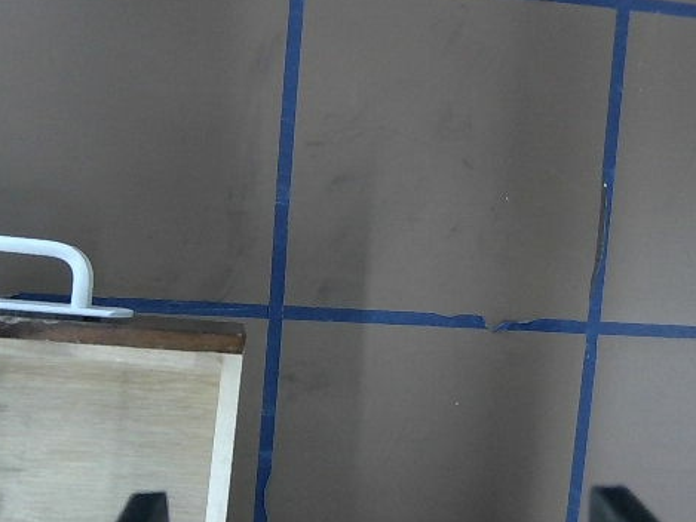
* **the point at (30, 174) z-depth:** 45.3cm
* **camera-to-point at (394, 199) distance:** 49.3cm
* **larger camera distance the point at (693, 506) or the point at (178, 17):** the point at (693, 506)
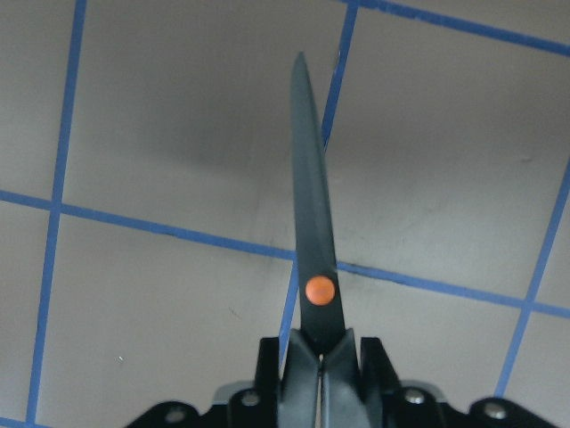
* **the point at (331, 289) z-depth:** 14.5cm
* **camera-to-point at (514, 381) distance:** 43.0cm
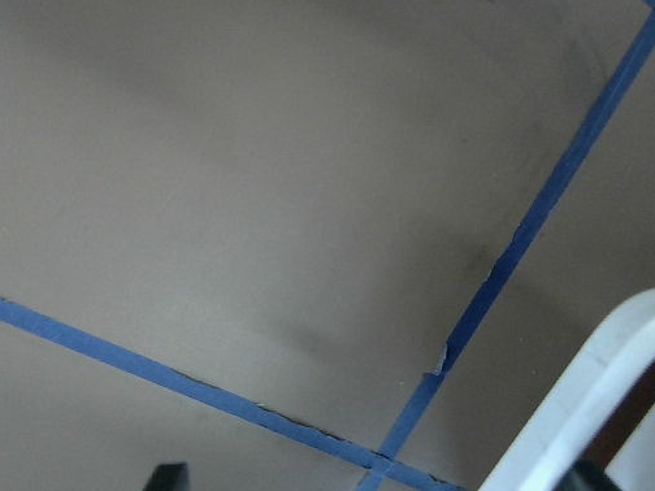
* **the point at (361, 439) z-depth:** 29.5cm
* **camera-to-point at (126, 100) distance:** 23.8cm
